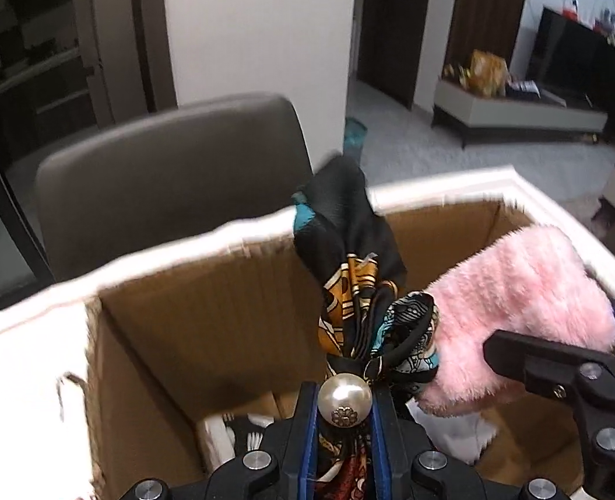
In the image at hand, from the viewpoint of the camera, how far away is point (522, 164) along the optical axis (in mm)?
2085

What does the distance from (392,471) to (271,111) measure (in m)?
0.443

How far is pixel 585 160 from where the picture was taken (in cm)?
233.2

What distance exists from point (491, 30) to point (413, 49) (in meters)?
0.624

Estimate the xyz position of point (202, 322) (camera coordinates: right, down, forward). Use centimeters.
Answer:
(-5.3, 3.5, 17.3)

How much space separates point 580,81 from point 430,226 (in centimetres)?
350.5

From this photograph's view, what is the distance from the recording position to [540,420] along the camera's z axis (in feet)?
0.609

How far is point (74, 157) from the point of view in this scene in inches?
14.70

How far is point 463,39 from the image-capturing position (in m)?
1.952

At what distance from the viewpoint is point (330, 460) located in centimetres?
9.6

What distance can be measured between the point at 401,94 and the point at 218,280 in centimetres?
292.3

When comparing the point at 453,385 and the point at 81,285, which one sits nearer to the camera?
the point at 453,385

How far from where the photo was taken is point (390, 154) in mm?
2033

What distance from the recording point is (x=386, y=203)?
1.432ft

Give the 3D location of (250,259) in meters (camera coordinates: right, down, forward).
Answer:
(-0.026, 0.004, 0.160)

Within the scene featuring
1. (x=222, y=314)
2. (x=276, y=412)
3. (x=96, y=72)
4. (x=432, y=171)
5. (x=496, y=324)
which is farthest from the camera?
(x=432, y=171)

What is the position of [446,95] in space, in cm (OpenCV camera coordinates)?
(88.7, -106.0, 210.8)

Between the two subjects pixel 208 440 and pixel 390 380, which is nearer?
pixel 390 380

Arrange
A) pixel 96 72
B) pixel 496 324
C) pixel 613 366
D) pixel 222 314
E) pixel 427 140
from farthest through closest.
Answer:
pixel 427 140, pixel 96 72, pixel 222 314, pixel 496 324, pixel 613 366

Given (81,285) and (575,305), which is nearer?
(575,305)

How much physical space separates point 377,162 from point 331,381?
1.977 meters

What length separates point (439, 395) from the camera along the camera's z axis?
0.389 ft

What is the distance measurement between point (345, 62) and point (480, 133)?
1.425m
